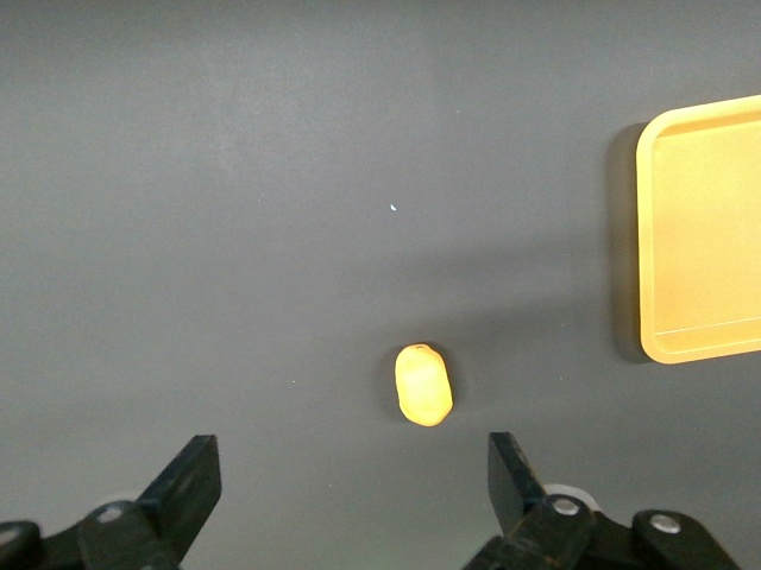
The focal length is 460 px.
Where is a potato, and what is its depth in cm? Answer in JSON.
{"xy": [425, 382], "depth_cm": 46.6}
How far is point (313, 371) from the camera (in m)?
0.515
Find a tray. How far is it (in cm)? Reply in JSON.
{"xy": [702, 238], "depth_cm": 47.7}
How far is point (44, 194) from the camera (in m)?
0.462
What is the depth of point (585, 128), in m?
0.454
